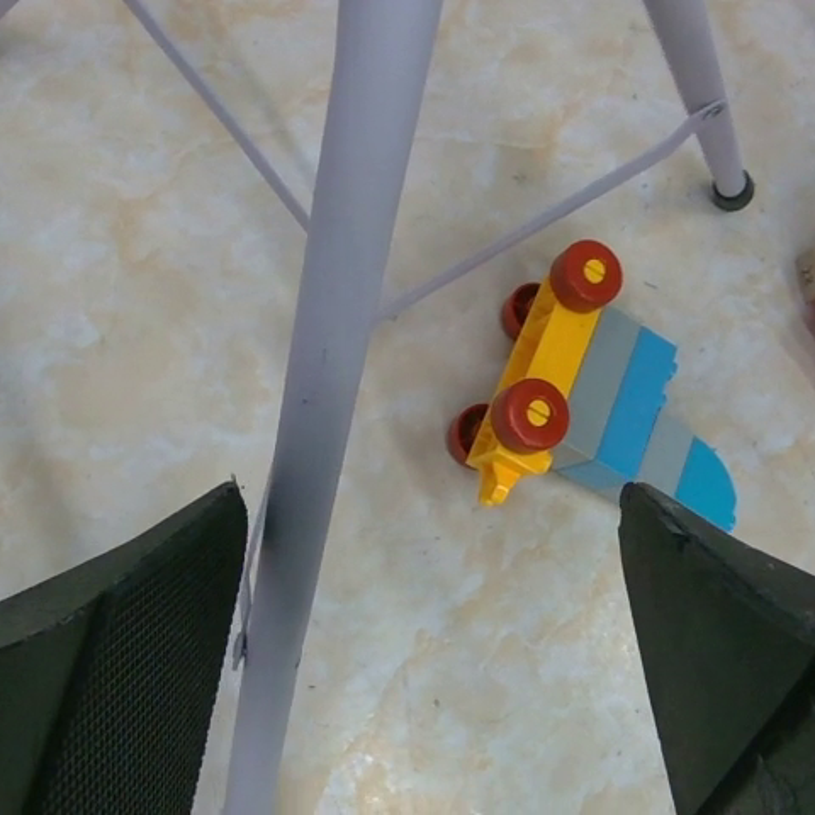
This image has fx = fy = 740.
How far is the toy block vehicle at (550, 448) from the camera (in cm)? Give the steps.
Real size: about 9.7 cm
Endpoints: (479, 493), (675, 371)
Size in the image = sqrt((675 - 479)^2 + (493 - 371)^2) = 231 px
Depth = focal length * real size / size in the image = 740 * 9.7 / 231 = 31.1 cm
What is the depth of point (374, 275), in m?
0.116
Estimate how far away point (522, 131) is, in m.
0.372
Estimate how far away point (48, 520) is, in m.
0.283
